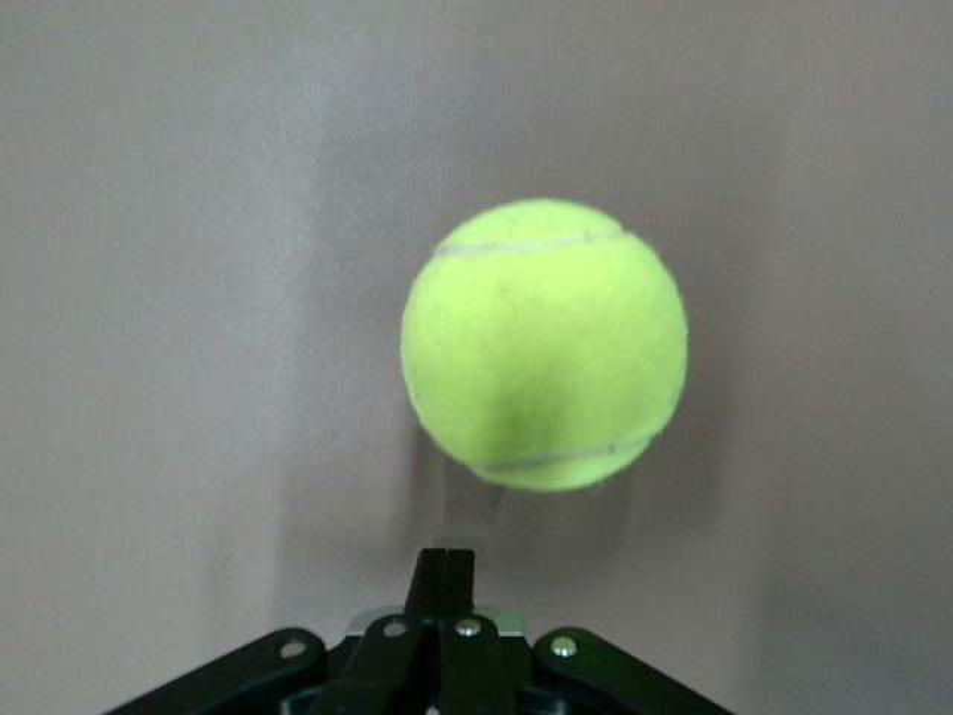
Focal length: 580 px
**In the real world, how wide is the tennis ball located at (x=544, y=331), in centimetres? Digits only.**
5.7

